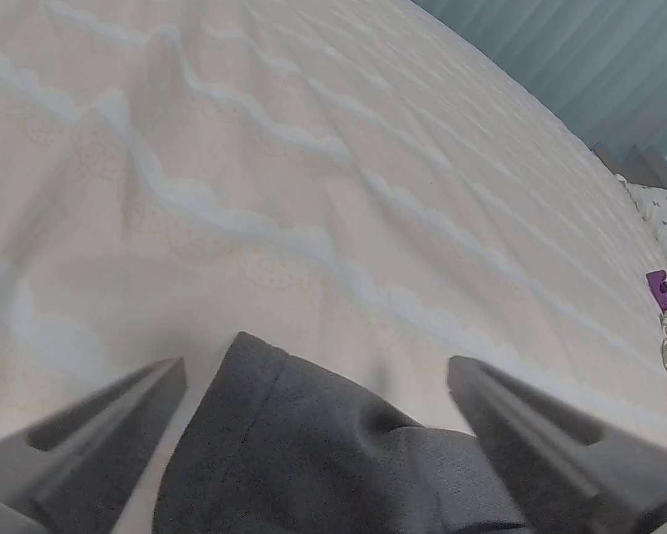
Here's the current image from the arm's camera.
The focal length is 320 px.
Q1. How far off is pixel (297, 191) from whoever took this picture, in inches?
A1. 6.3 in

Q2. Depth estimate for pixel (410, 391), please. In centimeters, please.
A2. 14.1 cm

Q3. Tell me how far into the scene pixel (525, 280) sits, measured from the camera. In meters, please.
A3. 0.237 m

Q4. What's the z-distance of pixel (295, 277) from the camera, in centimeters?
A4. 13.6 cm

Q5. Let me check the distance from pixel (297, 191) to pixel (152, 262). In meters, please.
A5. 0.080 m

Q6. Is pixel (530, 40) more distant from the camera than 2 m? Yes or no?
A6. no

